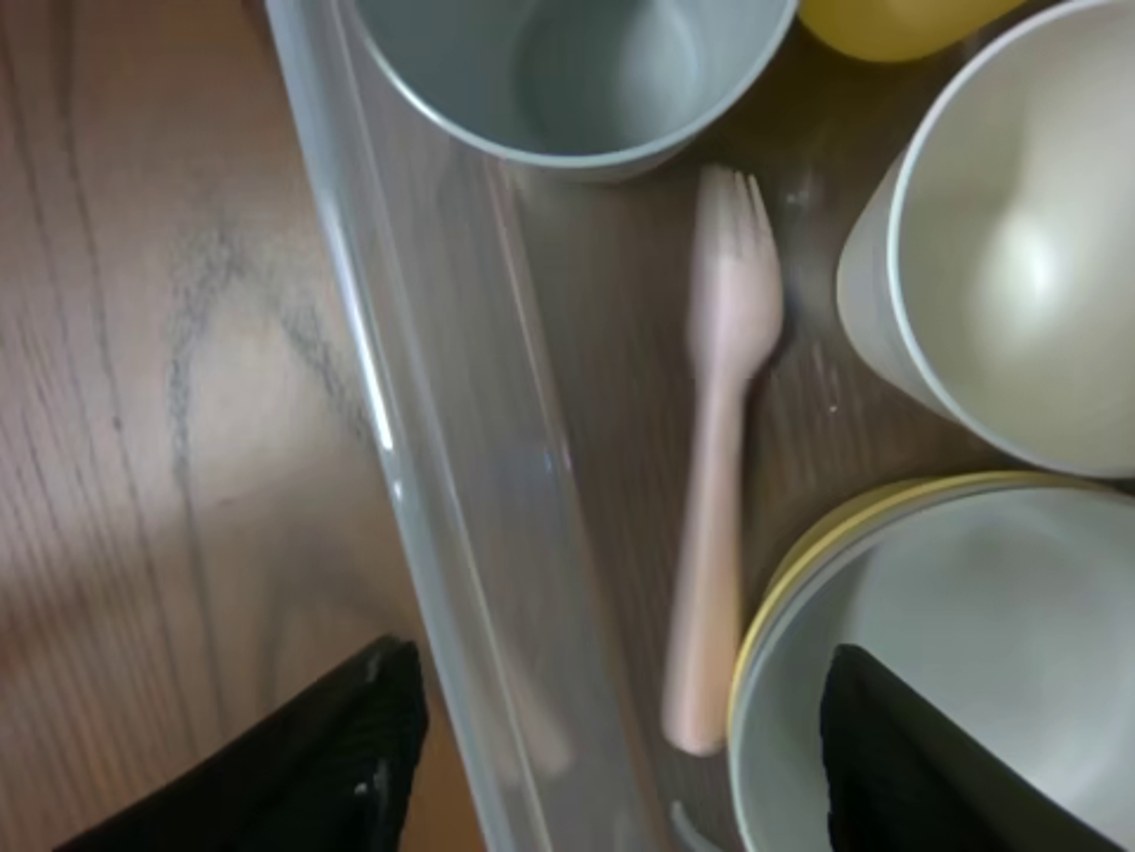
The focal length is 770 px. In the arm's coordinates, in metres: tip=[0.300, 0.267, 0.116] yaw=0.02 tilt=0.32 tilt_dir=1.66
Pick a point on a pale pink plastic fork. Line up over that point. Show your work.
Pale pink plastic fork: at (708, 450)
Spot straight below the gripper: (625, 497)
Gap right in the picture ≈ 0.023 m
Gap up in the picture ≈ 0.015 m
Picture right, in the arm's axes = (cos(yaw), sin(yaw)) = (cos(0.02), sin(0.02)) = (1.000, 0.020)
Picture up, in the arm's axes = (-sin(yaw), cos(yaw)) = (-0.020, 1.000)
Move = gap right × picture right + gap up × picture up = 0.023 × (1.000, 0.020) + 0.015 × (-0.020, 1.000) = (0.023, 0.015) m
New position = tip + move = (0.300, 0.267) + (0.023, 0.015) = (0.323, 0.282) m
Length of the move = √(0.023² + 0.015²) = 0.027 m
Lined up already (within 0.02 m)? 0.027 ≥ 0.02, so no
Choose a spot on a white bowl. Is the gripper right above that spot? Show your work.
White bowl: at (1025, 675)
Spot straight below the gripper: (625, 497)
Gap right in the picture ≈ 0.112 m
Gap up in the picture ≈ -0.047 m
Picture right, in the arm's axes = (cos(yaw), sin(yaw)) = (cos(0.02), sin(0.02)) = (1.000, 0.020)
Picture up, in the arm's axes = (-sin(yaw), cos(yaw)) = (-0.020, 1.000)
Move = gap right × picture right + gap up × picture up = 0.112 × (1.000, 0.020) + (-0.047) × (-0.020, 1.000) = (0.113, -0.045) m
New position = tip + move = (0.300, 0.267) + (0.113, -0.045) = (0.413, 0.222) m
Length of the move = √(0.113² + (-0.045)²) = 0.122 m
Lined up (within 0.02 m)? 0.122 ≥ 0.02, so no
